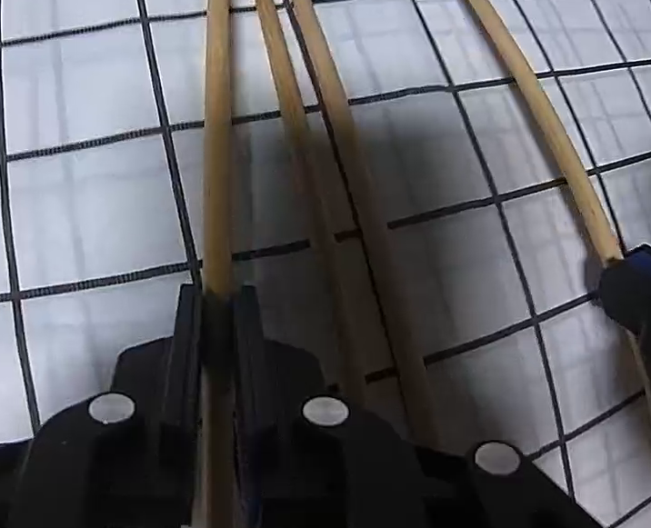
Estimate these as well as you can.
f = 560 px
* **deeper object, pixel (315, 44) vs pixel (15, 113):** pixel (315, 44)
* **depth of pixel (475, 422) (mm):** 148
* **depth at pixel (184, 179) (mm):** 142
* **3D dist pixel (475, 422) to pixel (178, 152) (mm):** 111
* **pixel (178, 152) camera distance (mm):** 144
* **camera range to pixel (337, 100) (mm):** 156
